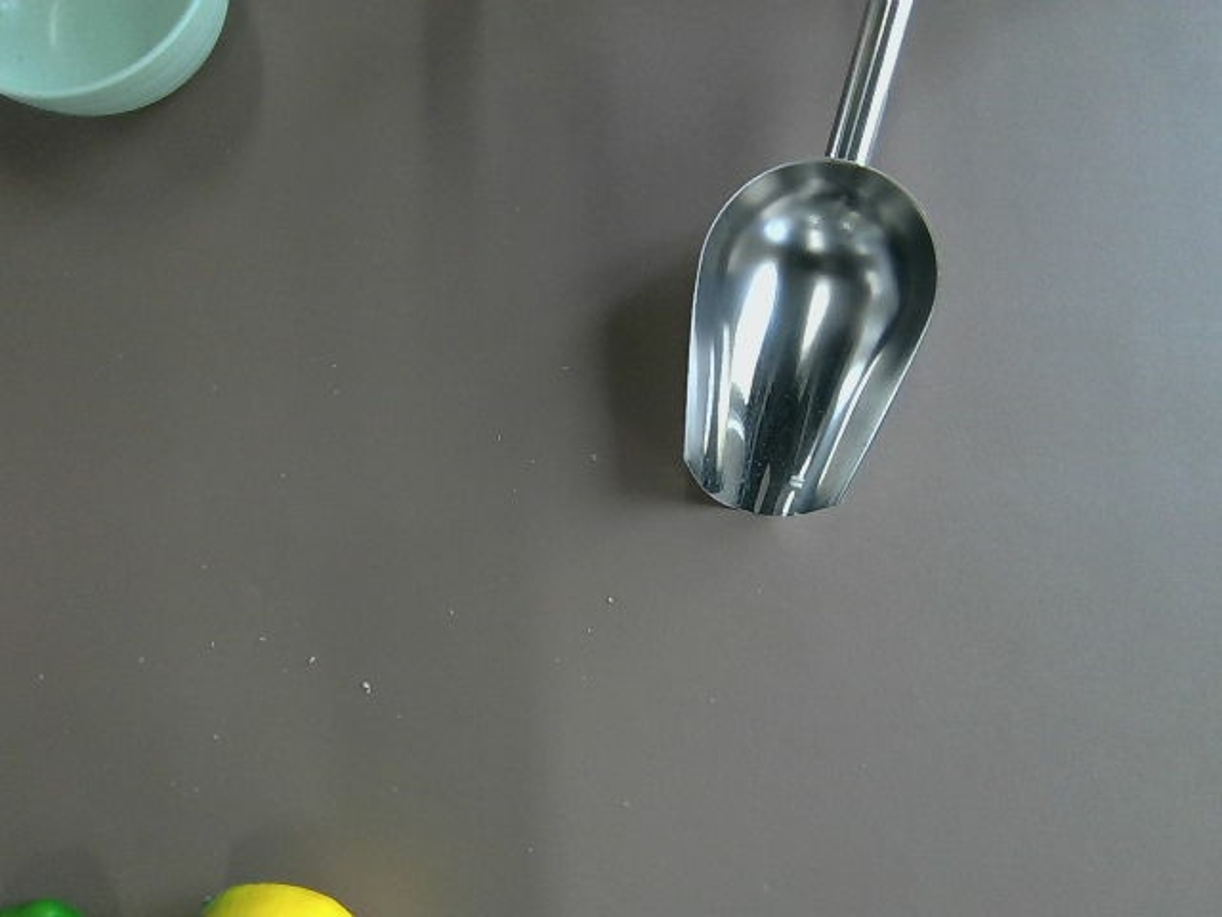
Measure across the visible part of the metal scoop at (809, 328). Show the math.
Real size ≈ 17.6 cm
Edges: (783, 514), (844, 87)
Size in the image = √((844 - 783)² + (514 - 87)²) = 431 px
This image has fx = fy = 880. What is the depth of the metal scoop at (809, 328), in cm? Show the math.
Depth = focal length · real size / size in the image = 880 · 17.6 / 431 = 35.9 cm
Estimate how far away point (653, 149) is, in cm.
40.5
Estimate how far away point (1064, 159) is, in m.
0.397
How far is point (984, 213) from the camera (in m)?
0.396
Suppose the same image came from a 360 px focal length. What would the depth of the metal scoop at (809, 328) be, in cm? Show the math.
Depth = focal length · real size / size in the image = 360 · 17.6 / 431 = 14.7 cm
